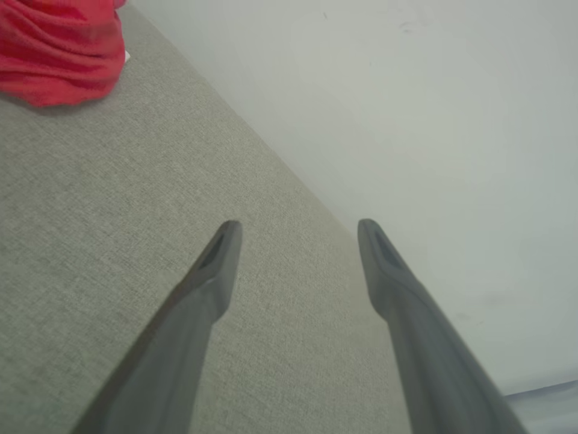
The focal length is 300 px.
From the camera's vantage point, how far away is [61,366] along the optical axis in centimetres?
14.9

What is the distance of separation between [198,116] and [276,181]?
0.12 meters

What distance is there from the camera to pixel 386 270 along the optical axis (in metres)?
0.08

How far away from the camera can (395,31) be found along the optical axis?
0.49 m

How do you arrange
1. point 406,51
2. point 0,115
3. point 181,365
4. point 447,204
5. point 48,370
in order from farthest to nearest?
point 447,204
point 406,51
point 0,115
point 48,370
point 181,365

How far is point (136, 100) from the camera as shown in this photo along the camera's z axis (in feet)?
0.89

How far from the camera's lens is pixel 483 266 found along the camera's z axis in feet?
2.37

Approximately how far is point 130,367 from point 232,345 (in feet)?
0.56

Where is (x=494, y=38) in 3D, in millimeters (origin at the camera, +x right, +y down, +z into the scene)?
(354, -308, 460)

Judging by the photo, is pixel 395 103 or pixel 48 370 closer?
pixel 48 370

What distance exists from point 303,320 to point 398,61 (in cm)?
48.4

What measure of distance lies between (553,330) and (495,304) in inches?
8.66

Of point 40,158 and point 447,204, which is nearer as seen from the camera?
point 40,158

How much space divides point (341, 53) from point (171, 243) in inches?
18.79

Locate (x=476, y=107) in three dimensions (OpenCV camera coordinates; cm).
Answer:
(36.0, -21.0, 52.6)

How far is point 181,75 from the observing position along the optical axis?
35.7 cm

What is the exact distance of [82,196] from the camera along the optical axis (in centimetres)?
19.4

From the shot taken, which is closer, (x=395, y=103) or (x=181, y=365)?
(x=181, y=365)

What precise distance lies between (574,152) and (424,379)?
0.74 m

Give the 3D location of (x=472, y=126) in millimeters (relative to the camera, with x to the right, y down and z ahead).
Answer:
(363, -178, 545)

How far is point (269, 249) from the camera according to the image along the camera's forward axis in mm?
299

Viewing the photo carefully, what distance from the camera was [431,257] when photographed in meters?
0.74

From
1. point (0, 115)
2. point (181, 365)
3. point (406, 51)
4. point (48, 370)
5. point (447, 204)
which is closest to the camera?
point (181, 365)
